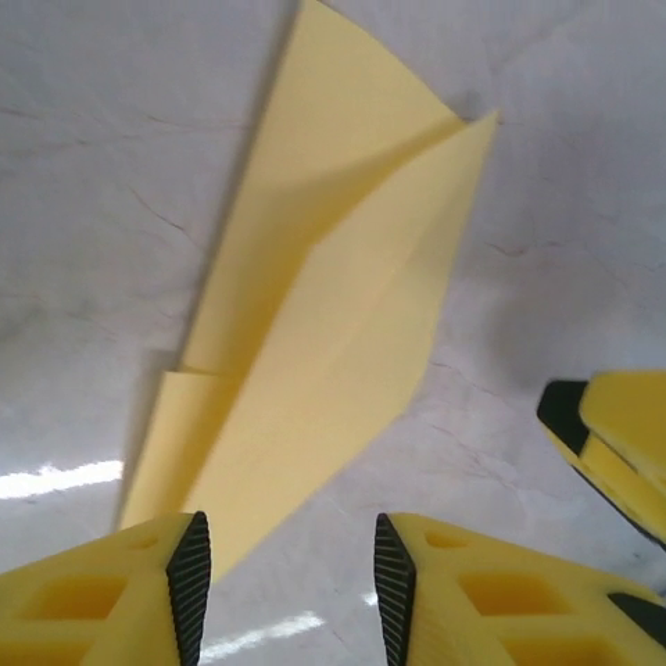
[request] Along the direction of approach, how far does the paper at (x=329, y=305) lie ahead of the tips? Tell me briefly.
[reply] That'd be 4 in.
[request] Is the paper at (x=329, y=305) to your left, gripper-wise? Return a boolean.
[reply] false
